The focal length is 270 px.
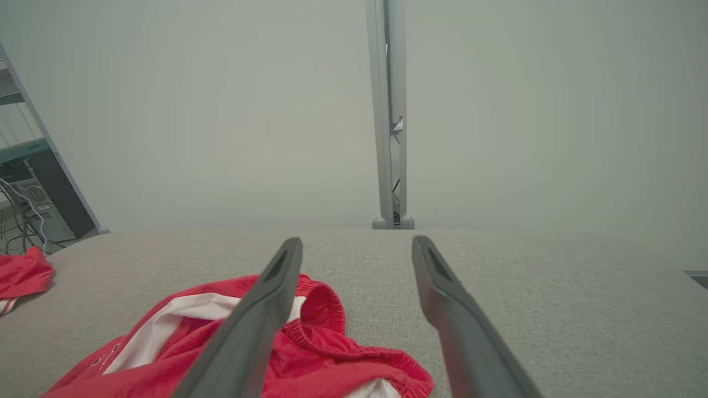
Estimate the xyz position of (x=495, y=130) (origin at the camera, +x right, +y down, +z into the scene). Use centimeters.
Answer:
(32.1, -20.5, 61.3)

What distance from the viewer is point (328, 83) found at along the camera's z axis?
0.621 m

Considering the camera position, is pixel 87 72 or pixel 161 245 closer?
pixel 161 245

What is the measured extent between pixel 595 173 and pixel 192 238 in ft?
2.872

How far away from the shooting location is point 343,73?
1.995ft

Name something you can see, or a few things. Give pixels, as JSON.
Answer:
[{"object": "garment", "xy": [22, 274]}]

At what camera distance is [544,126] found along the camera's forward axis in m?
0.588

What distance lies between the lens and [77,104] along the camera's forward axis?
720 mm

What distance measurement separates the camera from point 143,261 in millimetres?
430

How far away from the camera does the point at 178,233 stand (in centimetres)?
52.9

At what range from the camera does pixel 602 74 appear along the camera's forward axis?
0.523 metres

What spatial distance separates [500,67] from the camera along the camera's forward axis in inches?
21.79

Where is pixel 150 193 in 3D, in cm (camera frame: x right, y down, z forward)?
(-62.8, -8.4, 83.1)

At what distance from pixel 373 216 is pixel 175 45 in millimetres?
638

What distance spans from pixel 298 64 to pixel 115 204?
0.765m

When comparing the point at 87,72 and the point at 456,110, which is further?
the point at 87,72

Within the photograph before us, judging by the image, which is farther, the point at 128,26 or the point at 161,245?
the point at 128,26

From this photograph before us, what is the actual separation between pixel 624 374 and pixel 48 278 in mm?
707
